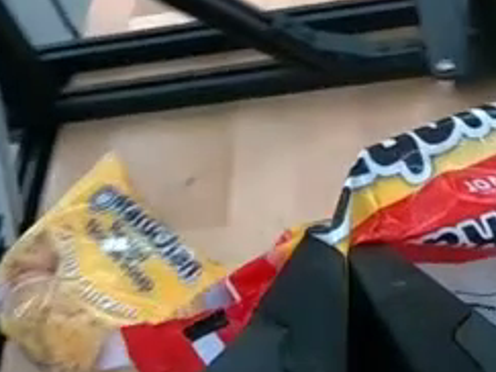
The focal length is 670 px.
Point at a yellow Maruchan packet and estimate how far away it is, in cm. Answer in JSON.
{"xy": [98, 274], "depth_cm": 39.2}
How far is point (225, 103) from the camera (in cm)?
50.7
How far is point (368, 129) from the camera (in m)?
0.469
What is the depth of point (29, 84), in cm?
48.9
